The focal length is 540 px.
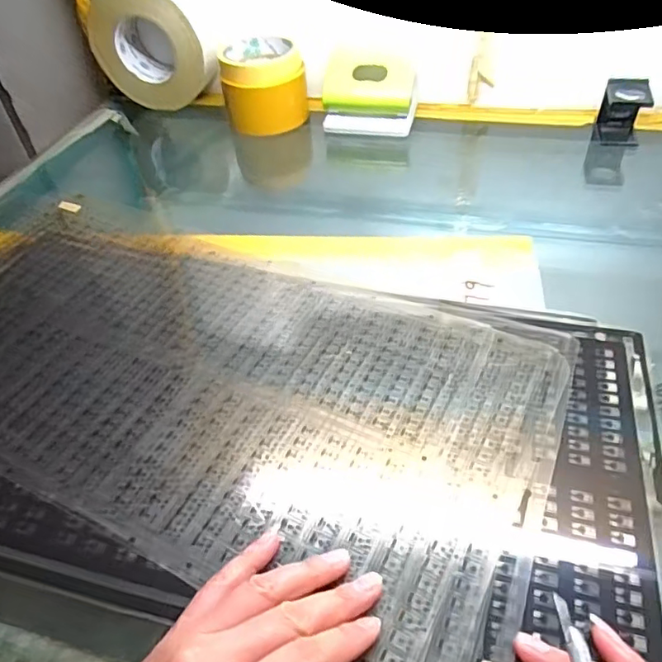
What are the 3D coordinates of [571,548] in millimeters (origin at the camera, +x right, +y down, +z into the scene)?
(124, 112, 280)

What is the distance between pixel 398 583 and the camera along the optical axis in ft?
0.902

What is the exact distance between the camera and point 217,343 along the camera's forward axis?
0.400 meters

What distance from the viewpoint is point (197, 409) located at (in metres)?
0.358

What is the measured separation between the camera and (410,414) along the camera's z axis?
1.128 ft

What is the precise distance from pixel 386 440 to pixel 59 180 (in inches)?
21.64

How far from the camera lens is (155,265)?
18.61 inches

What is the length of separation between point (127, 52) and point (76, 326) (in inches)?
16.84

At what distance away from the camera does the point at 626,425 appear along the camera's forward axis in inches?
13.05

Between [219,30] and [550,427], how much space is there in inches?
22.62

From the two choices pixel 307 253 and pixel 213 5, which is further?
pixel 213 5

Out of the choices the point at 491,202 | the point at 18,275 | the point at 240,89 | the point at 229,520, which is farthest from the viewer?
the point at 491,202

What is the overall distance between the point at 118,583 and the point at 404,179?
0.593 metres

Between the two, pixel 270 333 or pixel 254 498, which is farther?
pixel 270 333

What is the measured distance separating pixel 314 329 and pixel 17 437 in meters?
0.210

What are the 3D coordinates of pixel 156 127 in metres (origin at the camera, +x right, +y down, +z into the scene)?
(-0.247, -0.288, 0.769)

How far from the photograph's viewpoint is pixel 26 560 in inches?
12.02

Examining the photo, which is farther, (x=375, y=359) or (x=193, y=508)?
(x=375, y=359)

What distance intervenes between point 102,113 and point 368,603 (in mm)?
684

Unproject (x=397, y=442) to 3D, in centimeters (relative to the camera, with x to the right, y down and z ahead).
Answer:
(4.0, 6.8, 33.0)

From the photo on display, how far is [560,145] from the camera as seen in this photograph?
0.673 meters

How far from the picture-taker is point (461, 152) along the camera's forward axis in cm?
69.0

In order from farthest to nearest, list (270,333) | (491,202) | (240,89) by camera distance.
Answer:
(491,202)
(240,89)
(270,333)
